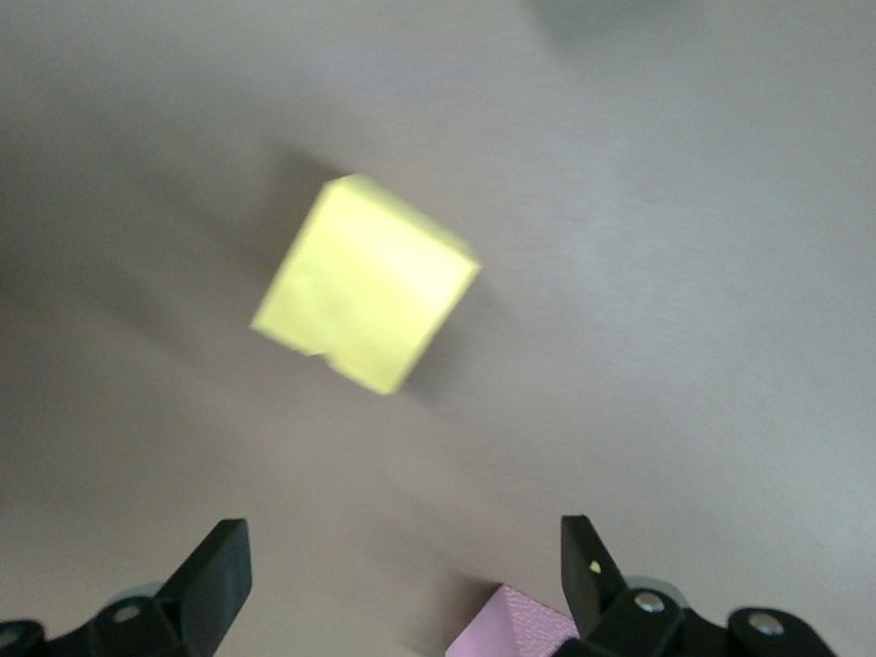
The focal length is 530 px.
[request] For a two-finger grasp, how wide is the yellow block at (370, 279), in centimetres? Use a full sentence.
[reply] To grasp the yellow block at (370, 279), the gripper must open about 5.8 centimetres.
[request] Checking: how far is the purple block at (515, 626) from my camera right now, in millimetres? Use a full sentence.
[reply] From the viewpoint of this photo, the purple block at (515, 626) is 284 millimetres away.
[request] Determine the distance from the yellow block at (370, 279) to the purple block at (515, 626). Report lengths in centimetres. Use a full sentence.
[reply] distance from the yellow block at (370, 279) to the purple block at (515, 626) is roughly 21.3 centimetres
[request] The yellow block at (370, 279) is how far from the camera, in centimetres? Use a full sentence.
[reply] The range from the camera to the yellow block at (370, 279) is 18.6 centimetres.
